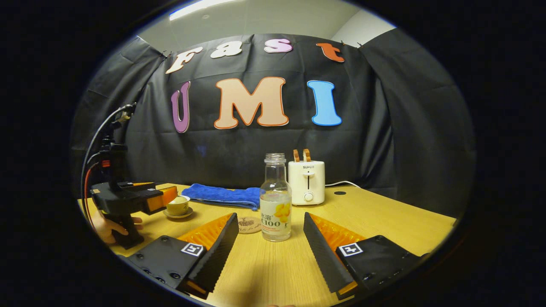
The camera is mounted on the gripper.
Question: camera to the point at 315,71 distance pls
Answer: Judging by eye, the point at 315,71 is 67.9cm from the camera.

Question: camera to the point at 283,136 distance pls
Answer: Judging by eye, the point at 283,136 is 68.7cm from the camera.

Question: camera to the point at 247,257 distance pls
Answer: Judging by eye, the point at 247,257 is 19.1cm from the camera.

Question: camera to the point at 236,199 distance pls
Answer: Judging by eye, the point at 236,199 is 46.2cm from the camera.

Question: camera to the point at 184,213 distance pls
Answer: Judging by eye, the point at 184,213 is 32.2cm from the camera.

Question: camera to the point at 242,156 distance pls
Answer: Judging by eye, the point at 242,156 is 69.5cm from the camera.

